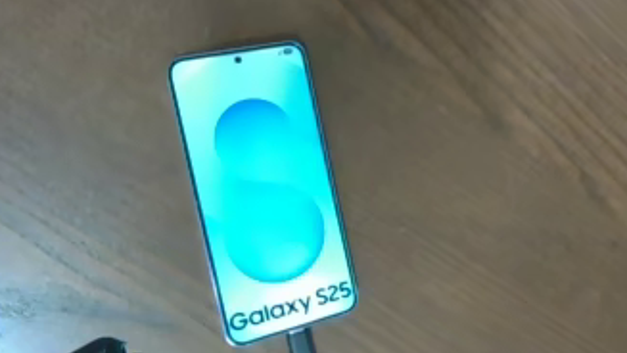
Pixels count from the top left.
Q: Which one is farther, camera-wise: point [301, 66] or point [551, 315]?
[A] point [301, 66]
[B] point [551, 315]
A: [B] point [551, 315]
Q: depth check: point [123, 154] vs point [491, 52], which is farther
[A] point [491, 52]
[B] point [123, 154]
A: [A] point [491, 52]
Q: Tell me which of point [232, 47] and point [578, 48] sits nearer to the lens.
[A] point [578, 48]
[B] point [232, 47]
A: [B] point [232, 47]
Q: camera to point [123, 329] distance pls
[A] 31.3cm
[B] 17.8cm
[C] 5.8cm
[D] 10.1cm
A: [A] 31.3cm
Q: Please determine how far apart point [301, 66] and point [578, 48] are.
[A] 2.5cm
[B] 9.6cm
[C] 4.9cm
[D] 19.0cm
A: [D] 19.0cm
Q: What's the 3D distance point [491, 52] to point [123, 329]?
[A] 25.3cm
[B] 55.0cm
A: [A] 25.3cm
